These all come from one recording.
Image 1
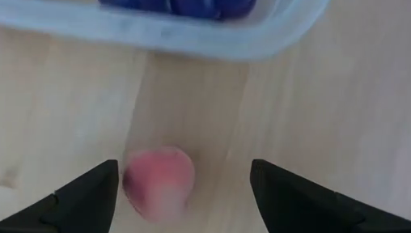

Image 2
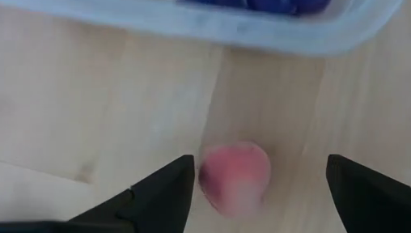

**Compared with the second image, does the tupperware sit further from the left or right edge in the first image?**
Right

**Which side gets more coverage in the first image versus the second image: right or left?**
Right

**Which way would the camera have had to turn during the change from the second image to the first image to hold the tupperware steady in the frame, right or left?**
Left

